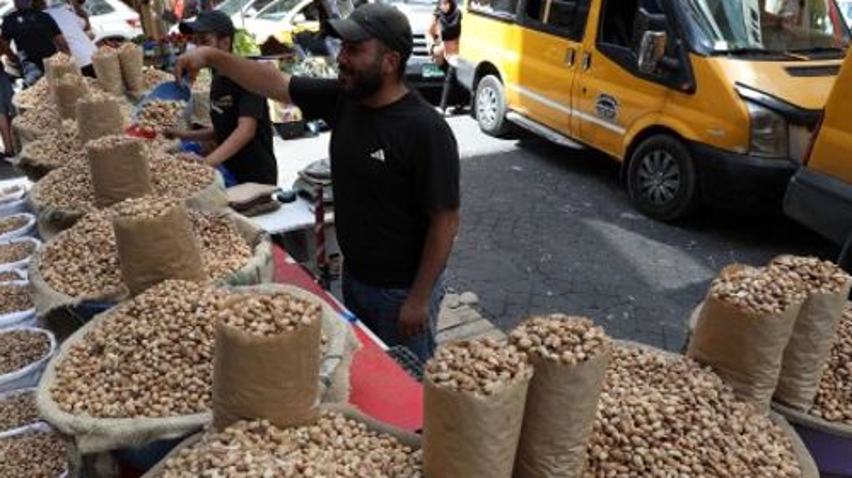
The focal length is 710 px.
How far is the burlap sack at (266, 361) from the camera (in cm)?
175.9
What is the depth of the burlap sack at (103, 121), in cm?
421.1
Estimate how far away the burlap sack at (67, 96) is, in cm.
511.3
